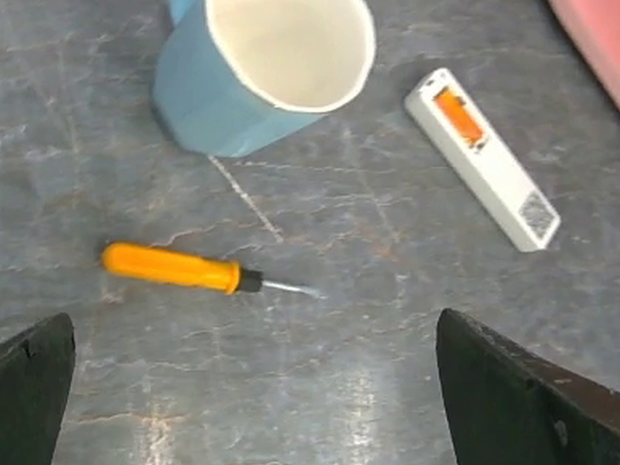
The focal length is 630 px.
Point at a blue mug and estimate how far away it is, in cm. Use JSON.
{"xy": [271, 47], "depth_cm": 31.8}
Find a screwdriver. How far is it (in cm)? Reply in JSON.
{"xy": [132, 260], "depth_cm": 32.2}
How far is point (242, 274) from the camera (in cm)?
34.9
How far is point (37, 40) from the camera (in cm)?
33.2
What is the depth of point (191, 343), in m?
0.347
